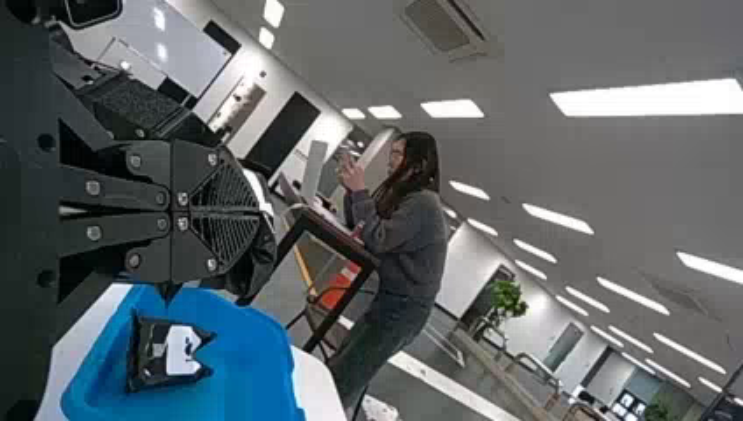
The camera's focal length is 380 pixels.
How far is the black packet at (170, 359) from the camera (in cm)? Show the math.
Real size ≈ 7.1 cm
Edges: (169, 384), (173, 321)
Size in the image = √((173 − 169)² + (384 − 321)²) = 63 px
Distance = focal length × real size / size in the image = 380 × 7.1 / 63 = 42.8 cm
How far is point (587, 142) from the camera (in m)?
3.254
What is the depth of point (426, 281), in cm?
150.3
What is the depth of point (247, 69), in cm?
681.7
